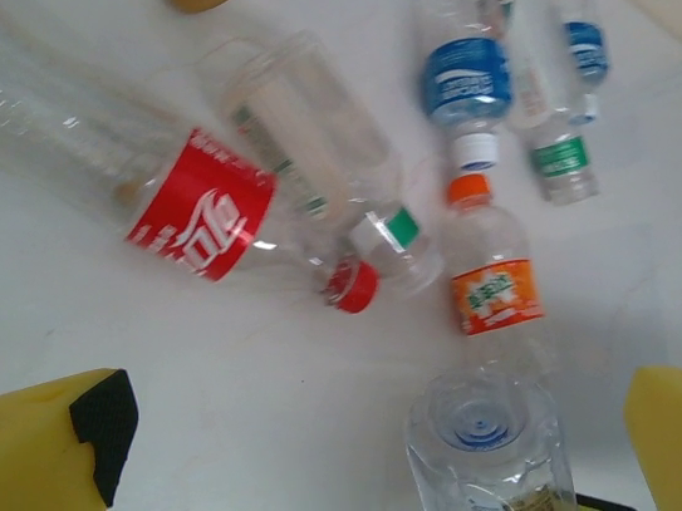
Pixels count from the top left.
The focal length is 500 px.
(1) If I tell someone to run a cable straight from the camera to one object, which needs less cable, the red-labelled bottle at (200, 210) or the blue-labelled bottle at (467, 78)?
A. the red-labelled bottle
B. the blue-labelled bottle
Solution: A
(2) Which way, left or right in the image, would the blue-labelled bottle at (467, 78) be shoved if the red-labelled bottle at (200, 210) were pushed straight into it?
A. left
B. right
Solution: B
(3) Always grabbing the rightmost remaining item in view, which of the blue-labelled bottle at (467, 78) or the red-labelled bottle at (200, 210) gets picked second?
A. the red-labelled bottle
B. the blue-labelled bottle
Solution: A
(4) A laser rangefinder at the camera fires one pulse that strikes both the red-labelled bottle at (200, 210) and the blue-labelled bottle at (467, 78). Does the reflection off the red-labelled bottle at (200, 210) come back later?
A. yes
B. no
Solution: B
